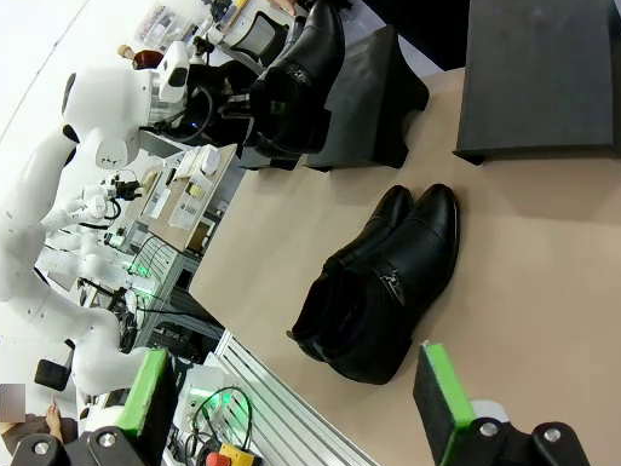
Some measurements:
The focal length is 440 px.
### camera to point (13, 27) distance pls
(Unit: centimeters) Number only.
369.4

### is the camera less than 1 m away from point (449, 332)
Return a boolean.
true

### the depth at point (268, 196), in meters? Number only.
1.081

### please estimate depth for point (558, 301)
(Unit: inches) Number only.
15.2

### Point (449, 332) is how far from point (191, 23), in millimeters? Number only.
5271

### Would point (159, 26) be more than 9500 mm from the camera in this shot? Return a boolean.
false

